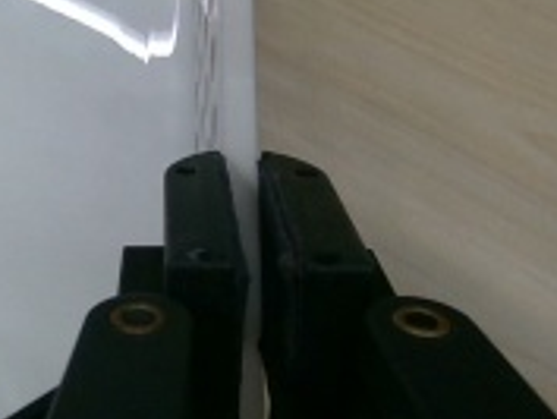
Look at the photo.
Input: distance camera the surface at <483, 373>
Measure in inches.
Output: 2.6 in
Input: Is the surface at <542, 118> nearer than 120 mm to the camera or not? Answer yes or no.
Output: no
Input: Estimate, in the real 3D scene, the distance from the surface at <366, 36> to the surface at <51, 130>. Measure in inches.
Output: 3.7 in
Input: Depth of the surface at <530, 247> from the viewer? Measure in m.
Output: 0.188 m
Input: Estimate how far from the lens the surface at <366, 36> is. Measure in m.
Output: 0.201 m
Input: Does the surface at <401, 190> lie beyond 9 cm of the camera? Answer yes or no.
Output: yes
